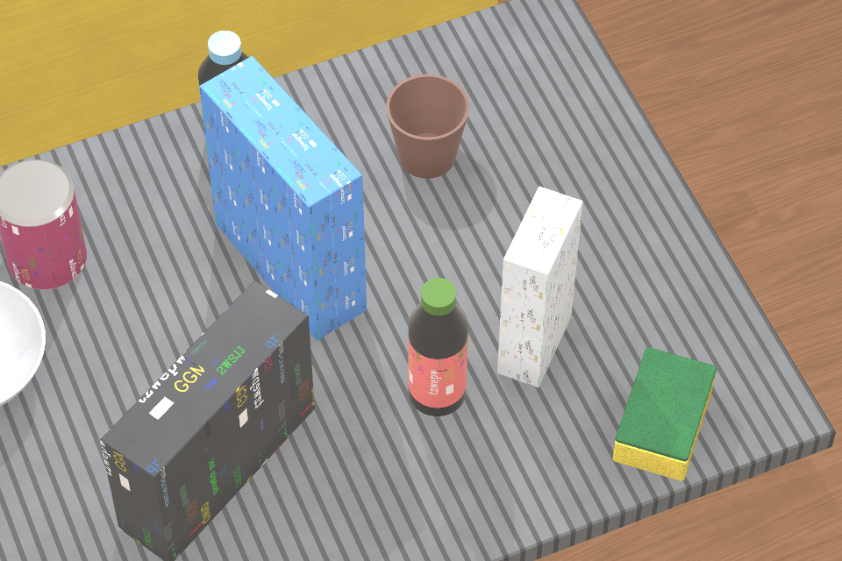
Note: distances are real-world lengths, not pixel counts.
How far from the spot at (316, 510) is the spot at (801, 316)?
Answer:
112 cm
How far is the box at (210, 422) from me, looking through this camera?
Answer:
197 cm
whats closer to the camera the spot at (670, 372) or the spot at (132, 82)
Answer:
the spot at (670, 372)
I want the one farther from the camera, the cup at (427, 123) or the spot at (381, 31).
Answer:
the spot at (381, 31)
